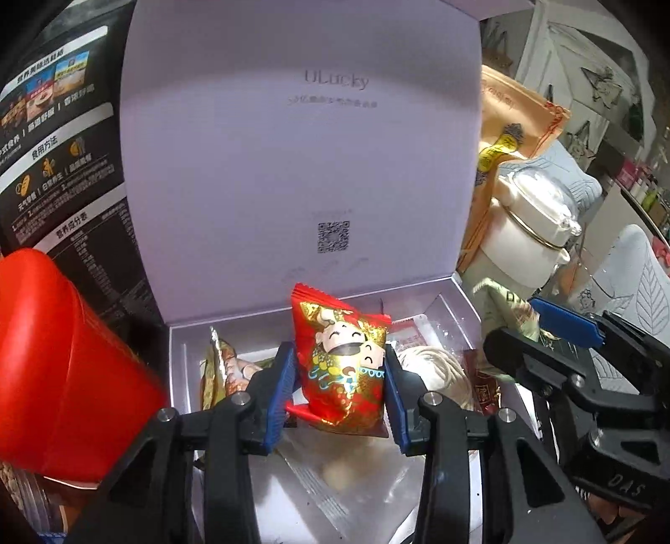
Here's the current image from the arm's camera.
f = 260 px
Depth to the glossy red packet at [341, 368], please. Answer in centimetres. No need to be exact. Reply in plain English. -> Approximately 9 cm.
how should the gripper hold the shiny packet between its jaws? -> grip it gently so the wrapper doesn't burst and whatever's inside doesn't get crushed.
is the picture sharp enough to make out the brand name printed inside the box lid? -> yes, it's readable
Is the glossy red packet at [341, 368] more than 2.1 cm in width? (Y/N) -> Y
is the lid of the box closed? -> no, it's open
